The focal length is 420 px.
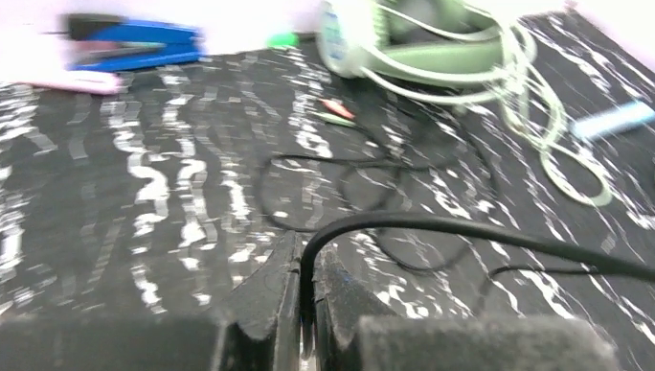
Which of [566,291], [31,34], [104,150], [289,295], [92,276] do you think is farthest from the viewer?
[31,34]

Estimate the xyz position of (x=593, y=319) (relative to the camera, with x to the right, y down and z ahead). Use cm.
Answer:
(22.8, 11.5, 35.7)

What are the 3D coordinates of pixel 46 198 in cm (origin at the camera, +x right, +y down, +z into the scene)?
(-25.4, 1.2, 36.1)

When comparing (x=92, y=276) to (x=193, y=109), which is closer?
(x=92, y=276)

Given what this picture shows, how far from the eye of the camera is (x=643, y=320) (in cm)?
36.2

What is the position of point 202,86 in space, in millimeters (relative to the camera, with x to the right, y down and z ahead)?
(-146, -115, 481)

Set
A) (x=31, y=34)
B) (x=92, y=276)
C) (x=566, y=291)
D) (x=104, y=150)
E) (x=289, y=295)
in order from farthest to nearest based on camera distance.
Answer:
1. (x=31, y=34)
2. (x=104, y=150)
3. (x=566, y=291)
4. (x=92, y=276)
5. (x=289, y=295)

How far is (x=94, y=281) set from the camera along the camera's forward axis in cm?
32.0

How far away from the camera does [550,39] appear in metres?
0.644

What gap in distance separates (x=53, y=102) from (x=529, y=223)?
1.683 feet

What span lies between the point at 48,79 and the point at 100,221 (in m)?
0.207

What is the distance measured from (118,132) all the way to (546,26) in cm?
64.7

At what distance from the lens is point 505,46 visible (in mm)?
425

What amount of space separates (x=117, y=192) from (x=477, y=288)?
0.335 m

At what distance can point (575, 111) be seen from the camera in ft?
1.769

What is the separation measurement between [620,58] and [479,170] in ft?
1.217

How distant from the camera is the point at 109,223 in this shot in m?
0.354

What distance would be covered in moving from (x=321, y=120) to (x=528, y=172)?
0.769ft

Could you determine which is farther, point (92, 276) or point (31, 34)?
point (31, 34)

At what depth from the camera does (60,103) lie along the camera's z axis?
0.436 metres

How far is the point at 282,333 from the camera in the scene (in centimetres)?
6.6

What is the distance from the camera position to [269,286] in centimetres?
9.4

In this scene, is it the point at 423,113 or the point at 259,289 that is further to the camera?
the point at 423,113
